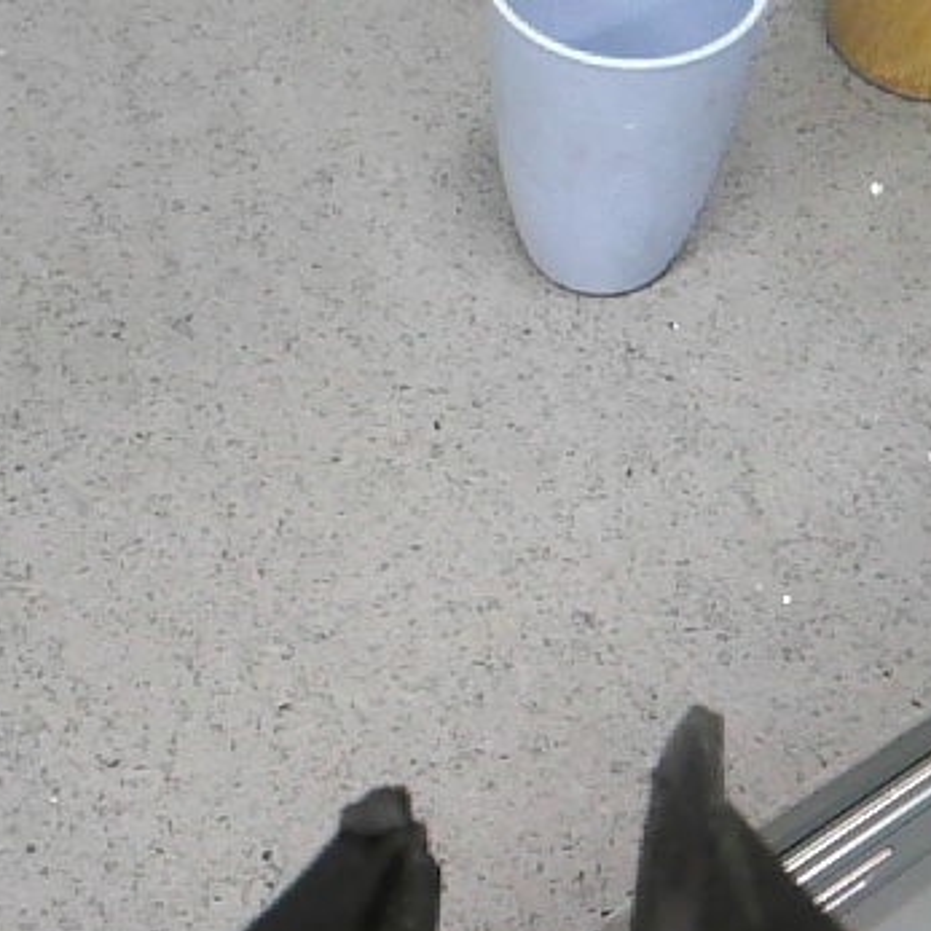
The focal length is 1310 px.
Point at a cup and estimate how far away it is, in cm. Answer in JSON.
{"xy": [615, 92], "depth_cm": 34.5}
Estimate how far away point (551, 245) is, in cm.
41.8
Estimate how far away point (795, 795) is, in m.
0.360
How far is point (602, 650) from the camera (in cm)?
37.8
